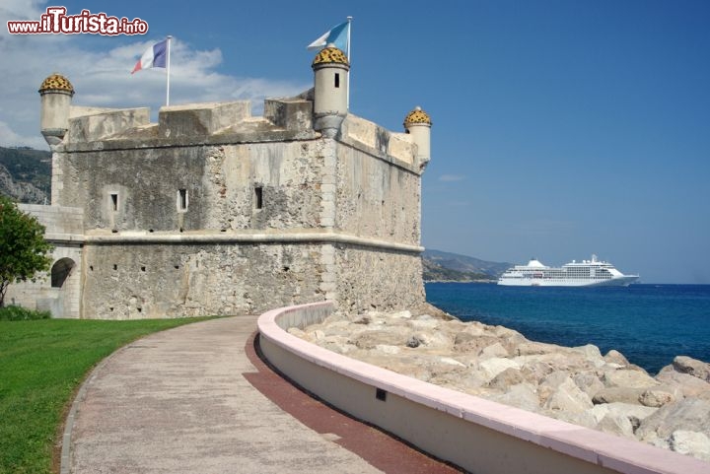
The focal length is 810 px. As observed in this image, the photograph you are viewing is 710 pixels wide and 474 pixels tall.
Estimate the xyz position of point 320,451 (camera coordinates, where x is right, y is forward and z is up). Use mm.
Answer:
(-267, 6371, -1687)

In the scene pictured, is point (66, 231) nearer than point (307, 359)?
No

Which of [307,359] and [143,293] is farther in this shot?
[143,293]

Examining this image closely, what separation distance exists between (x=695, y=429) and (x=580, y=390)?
245 cm

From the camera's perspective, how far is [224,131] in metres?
22.7

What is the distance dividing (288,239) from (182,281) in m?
3.50

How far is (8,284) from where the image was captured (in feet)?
70.5

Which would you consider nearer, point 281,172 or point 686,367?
point 686,367

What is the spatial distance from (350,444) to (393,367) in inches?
209

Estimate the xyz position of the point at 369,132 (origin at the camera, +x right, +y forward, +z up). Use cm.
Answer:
(44, 2489, 320)

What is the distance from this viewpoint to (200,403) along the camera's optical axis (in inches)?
328

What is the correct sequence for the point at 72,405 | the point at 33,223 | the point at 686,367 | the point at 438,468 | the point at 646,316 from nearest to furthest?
the point at 438,468, the point at 72,405, the point at 686,367, the point at 33,223, the point at 646,316

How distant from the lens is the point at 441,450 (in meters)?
6.10

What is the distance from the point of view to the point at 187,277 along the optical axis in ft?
75.1

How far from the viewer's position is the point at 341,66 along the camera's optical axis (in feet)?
69.3

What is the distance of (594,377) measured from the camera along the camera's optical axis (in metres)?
11.6

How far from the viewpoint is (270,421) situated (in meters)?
7.48

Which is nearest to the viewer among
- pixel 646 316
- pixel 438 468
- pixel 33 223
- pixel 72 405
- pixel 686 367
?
pixel 438 468

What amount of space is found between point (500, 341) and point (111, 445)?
11.5m

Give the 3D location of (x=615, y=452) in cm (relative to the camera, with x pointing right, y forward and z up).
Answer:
(140, 436, -116)

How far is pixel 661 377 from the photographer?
14336 mm

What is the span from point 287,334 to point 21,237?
1258 centimetres

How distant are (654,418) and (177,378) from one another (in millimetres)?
5460
